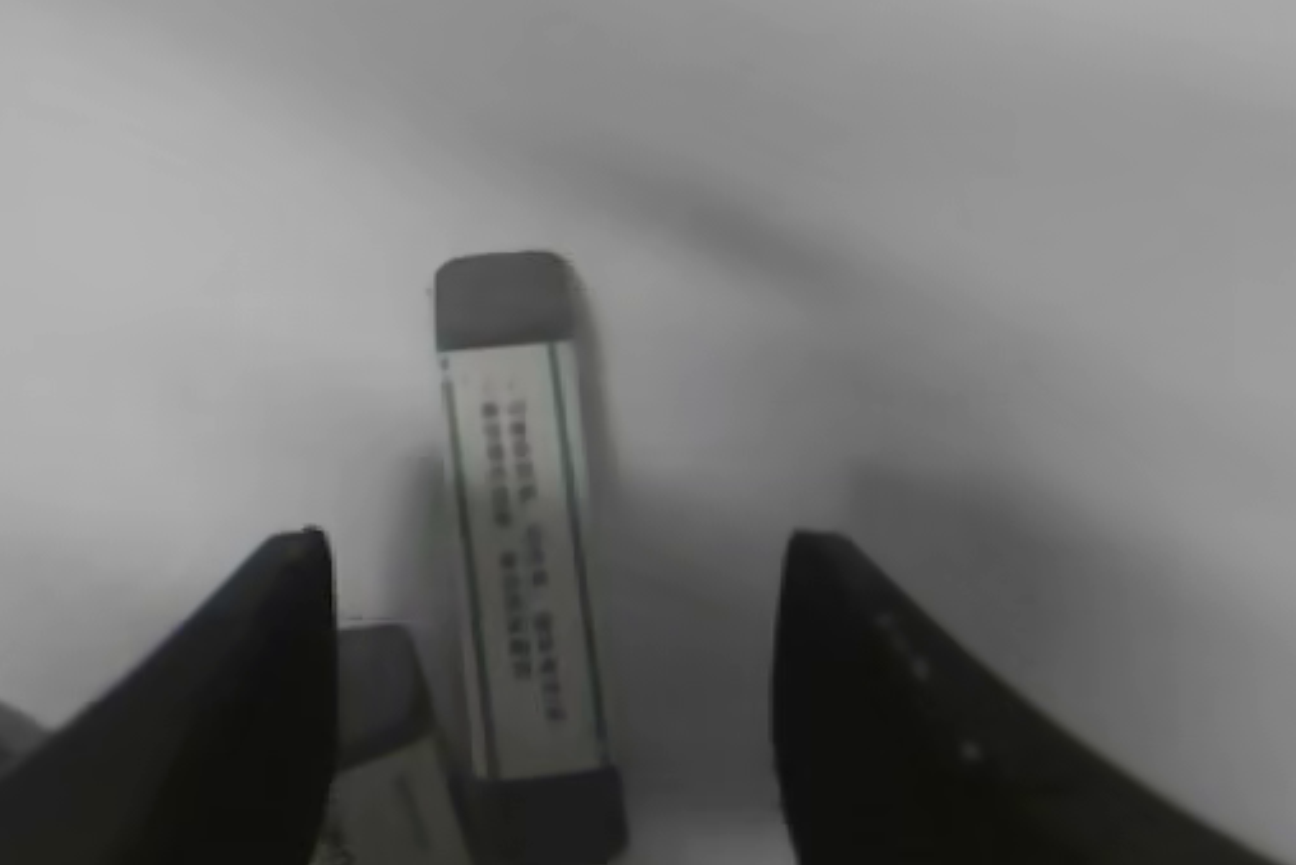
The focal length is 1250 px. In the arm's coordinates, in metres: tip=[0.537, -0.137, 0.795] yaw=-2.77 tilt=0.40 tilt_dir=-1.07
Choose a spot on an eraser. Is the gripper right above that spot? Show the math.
Eraser: at (526, 549)
Spot straight below the gripper: (557, 573)
Offset right in the picture ≈ -0.003 m
Offset up in the picture ≈ 0.002 m
Picture right, in the arm's axes = (cos(yaw), sin(yaw)) = (cos(-2.77), sin(-2.77)) = (-0.932, -0.363)
Picture up, in the arm's axes = (-sin(yaw), cos(yaw)) = (0.363, -0.932)
Move = offset right × picture right + offset up × picture up = -0.003 × (-0.932, -0.363) + 0.002 × (0.363, -0.932) = (0.004, -0.001) m
New position = tip + move = (0.537, -0.137) + (0.004, -0.001) = (0.541, -0.138) m
Length of the move = √(0.004² + (-0.001)²) = 0.004 m
Lined up (within 0.02 m)? 0.004 < 0.02, so yes
